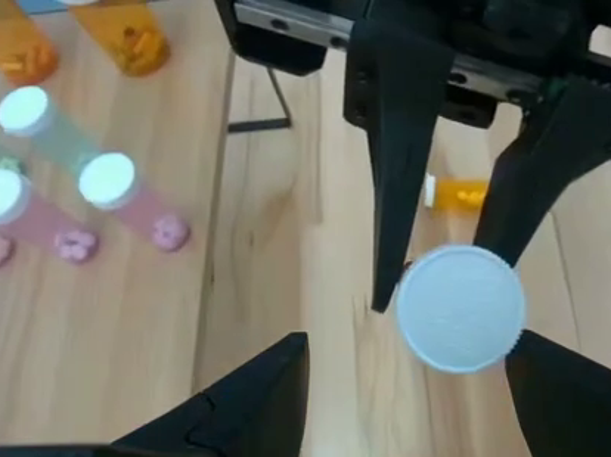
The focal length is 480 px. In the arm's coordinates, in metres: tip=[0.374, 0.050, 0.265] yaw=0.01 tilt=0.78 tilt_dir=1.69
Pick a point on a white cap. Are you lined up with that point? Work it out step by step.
White cap: pixel (462, 299)
Spot straight below the gripper: (407, 353)
Gap right in the image ~ 0.012 m
Gap up in the image ~ 0.005 m
Image right, in the arm's axes = (cos(yaw), sin(yaw)) = (cos(0.01), sin(0.01)) = (1.000, 0.010)
Image up, in the arm's axes = (-sin(yaw), cos(yaw)) = (-0.010, 1.000)
Move = gap right * image right + gap up * image up = 0.012 * (1.000, 0.010) + 0.005 * (-0.010, 1.000) = (0.012, 0.005) m
New position = tip + move = (0.374, 0.050) + (0.012, 0.005) = (0.386, 0.055) m
Length of the move = sqrt(0.012**2 + 0.005**2) = 0.013 m
Lined up (within 0.02 m)? 0.013 < 0.02, so yes
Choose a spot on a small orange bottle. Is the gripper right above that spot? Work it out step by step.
Small orange bottle: pixel (117, 21)
Spot straight below the gripper: (407, 353)
Gap right in the image ~ -0.164 m
Gap up in the image ~ 0.224 m
Image right, in the arm's axes = (cos(yaw), sin(yaw)) = (cos(0.01), sin(0.01)) = (1.000, 0.010)
Image up, in the arm's axes = (-sin(yaw), cos(yaw)) = (-0.010, 1.000)
Move = gap right * image right + gap up * image up = -0.164 * (1.000, 0.010) + 0.224 * (-0.010, 1.000) = (-0.166, 0.222) m
New position = tip + move = (0.374, 0.050) + (-0.166, 0.222) = (0.208, 0.272) m
Length of the move = sqrt((-0.166)**2 + 0.222**2) = 0.277 m
Lined up (within 0.02 m)? 0.277 >= 0.02, so no
